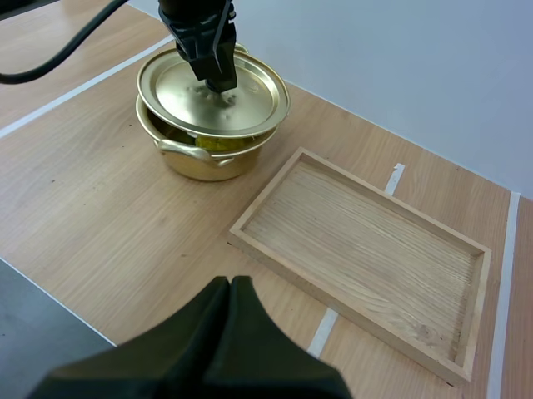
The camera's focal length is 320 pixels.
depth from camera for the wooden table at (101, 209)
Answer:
14.1 in.
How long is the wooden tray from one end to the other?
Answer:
10.4 in.
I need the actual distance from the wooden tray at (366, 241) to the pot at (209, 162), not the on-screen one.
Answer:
7.9 in.
